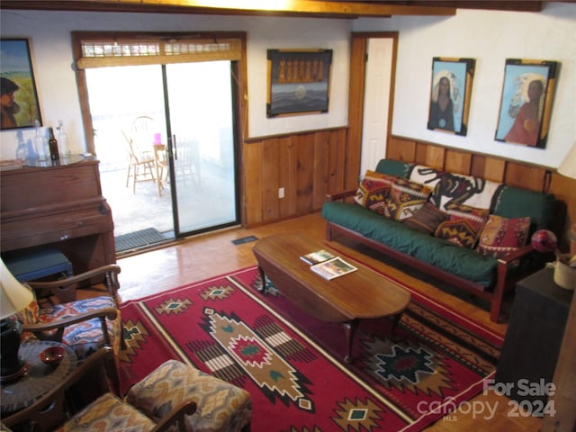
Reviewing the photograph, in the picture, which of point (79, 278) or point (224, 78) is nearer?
point (79, 278)

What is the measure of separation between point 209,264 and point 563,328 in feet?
9.92

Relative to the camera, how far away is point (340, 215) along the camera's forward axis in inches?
188

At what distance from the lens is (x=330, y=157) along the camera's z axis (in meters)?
5.83

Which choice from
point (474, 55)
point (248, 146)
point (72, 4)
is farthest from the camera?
point (248, 146)

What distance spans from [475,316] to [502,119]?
1792mm

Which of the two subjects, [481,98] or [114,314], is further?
[481,98]

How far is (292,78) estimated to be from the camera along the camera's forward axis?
520 centimetres

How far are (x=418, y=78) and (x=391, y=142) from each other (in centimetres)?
76

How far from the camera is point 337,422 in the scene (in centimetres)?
267

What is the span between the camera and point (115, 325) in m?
2.95

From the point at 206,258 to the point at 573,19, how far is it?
3715 millimetres

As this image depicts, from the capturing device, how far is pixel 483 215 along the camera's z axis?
4156 millimetres

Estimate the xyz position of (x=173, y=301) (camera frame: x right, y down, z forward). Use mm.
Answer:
(-942, 698, 3896)

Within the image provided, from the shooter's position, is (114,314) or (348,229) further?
(348,229)

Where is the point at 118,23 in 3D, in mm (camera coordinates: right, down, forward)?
(-1452, -1645, 4062)

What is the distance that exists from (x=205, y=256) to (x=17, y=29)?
249cm

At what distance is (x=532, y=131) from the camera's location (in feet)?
13.2

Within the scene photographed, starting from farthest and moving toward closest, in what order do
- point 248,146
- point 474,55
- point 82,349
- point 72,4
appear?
point 248,146 → point 474,55 → point 72,4 → point 82,349

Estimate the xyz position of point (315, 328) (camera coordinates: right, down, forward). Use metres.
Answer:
(0.20, 0.83, 3.49)

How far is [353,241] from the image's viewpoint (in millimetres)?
5070

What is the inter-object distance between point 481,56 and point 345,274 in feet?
8.06

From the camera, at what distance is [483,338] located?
340cm
